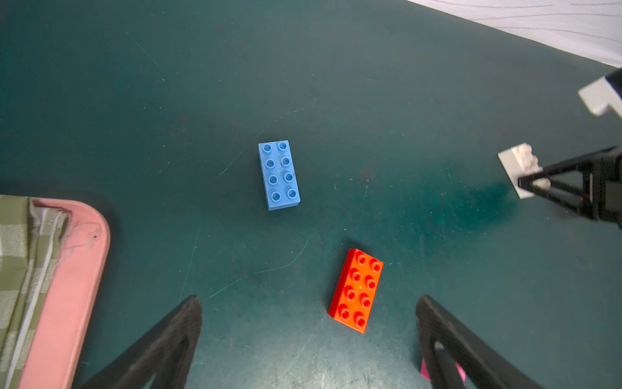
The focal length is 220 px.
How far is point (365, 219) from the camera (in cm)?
24.4
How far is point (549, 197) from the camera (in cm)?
25.9
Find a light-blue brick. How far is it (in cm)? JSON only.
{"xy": [278, 175], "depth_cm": 21.9}
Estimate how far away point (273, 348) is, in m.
0.194
